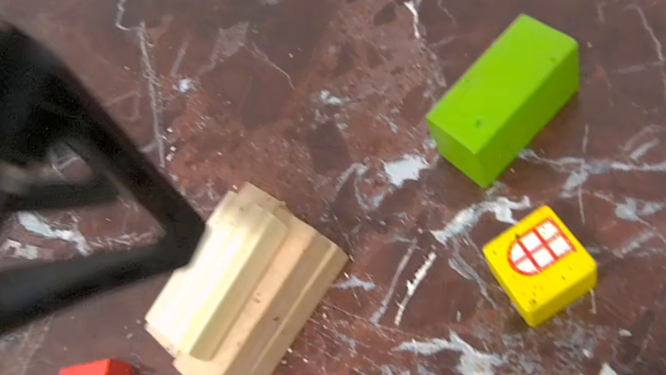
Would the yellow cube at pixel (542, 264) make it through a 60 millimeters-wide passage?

Yes.

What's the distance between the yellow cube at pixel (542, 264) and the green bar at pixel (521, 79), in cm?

7.3

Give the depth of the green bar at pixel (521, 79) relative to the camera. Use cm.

21.1

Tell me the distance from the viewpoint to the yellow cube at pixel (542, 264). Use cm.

18.6

